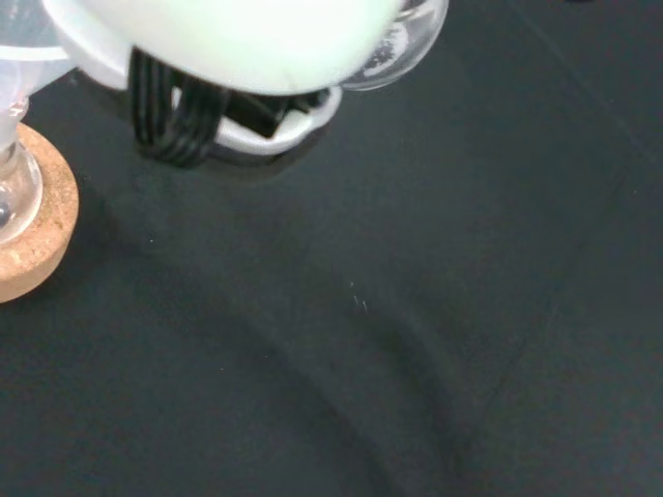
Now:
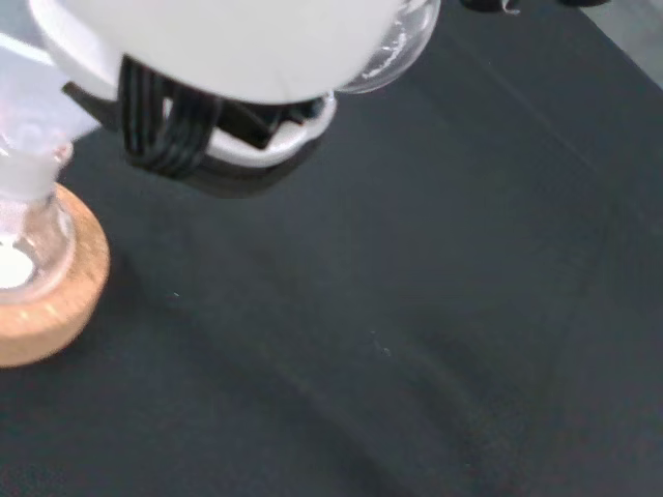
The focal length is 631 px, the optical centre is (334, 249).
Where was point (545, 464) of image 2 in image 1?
[517, 418]
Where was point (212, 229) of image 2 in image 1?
[194, 175]
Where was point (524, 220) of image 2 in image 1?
[526, 170]
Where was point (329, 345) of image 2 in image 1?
[307, 296]
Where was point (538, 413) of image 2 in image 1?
[515, 368]
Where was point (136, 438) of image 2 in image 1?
[104, 381]
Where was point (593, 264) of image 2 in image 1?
[595, 218]
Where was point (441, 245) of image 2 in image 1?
[434, 196]
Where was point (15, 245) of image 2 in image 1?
out of view
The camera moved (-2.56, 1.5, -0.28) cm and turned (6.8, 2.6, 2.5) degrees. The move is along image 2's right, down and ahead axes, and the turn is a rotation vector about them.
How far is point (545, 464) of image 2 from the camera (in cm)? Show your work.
In image 1: (517, 418)
Lens distortion: small
Without the rotation = (517, 418) rotated by (-6.8, -2.6, -2.5) degrees = (502, 491)
Disparity in x = 502 - 545 = -43 px
Pixels from centre = 502 - 334 = 168 px
Depth = (focal length * move right - pixels from centre * move ahead) / disparity = (631 * (-2.56) - 168 * (-0.28)) / (-43) = (-1615.36 - (-47.04)) / (-43) = -1568.32 / (-43) = 36.5 cm
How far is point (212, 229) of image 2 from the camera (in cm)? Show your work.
In image 1: (194, 175)
Lens distortion: small
Without the rotation = (194, 175) rotated by (-6.8, -2.6, -2.5) degrees = (163, 257)
Disparity in x = 163 - 212 = -49 px
Pixels from centre = 163 - 334 = -171 px
Depth = (focal length * move right - pixels from centre * move ahead) / disparity = (631 * (-2.56) - (-171) * (-0.28)) / (-49) = (-1615.36 - 47.88) / (-49) = -1663.24 / (-49) = 33.9 cm
